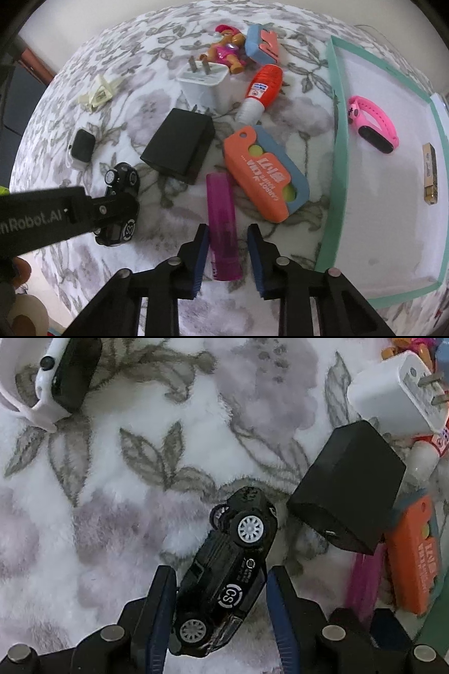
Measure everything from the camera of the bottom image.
### Can I get the width of the black toy car at <226, 573>, in centimetres?
2.9 centimeters

### What depth does the camera see the white smartwatch at <50, 359> at, in centimetres?
9.1 centimeters

